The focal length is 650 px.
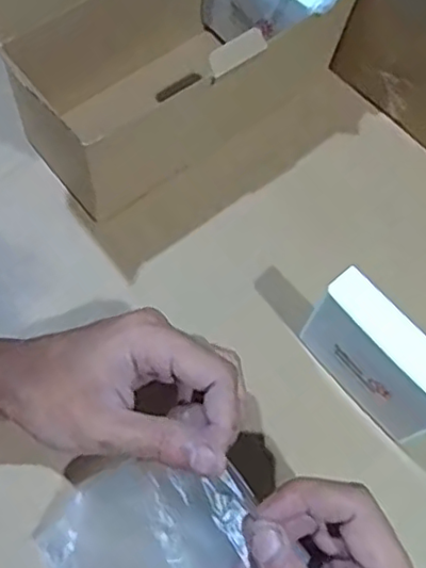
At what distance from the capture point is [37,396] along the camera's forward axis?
309 mm

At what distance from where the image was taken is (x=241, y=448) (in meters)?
0.392

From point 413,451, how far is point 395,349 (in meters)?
0.099

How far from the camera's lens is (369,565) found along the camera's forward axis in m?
0.288

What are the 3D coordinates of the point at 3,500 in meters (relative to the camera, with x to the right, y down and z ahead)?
(-0.121, 0.123, 0.371)

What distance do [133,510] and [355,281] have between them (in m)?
0.165

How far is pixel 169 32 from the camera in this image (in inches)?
18.12

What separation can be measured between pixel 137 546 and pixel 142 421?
0.079 m

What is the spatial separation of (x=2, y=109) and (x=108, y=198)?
0.367 ft

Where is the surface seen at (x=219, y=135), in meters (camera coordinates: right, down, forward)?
(0.004, -0.107, 0.456)

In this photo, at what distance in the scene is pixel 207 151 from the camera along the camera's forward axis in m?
0.452

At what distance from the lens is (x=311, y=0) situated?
395 mm

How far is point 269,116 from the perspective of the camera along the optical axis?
470mm

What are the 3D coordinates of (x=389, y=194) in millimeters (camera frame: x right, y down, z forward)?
(120, -64, 457)

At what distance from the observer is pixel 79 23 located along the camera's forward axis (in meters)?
0.398

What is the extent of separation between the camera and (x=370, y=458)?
39.0cm
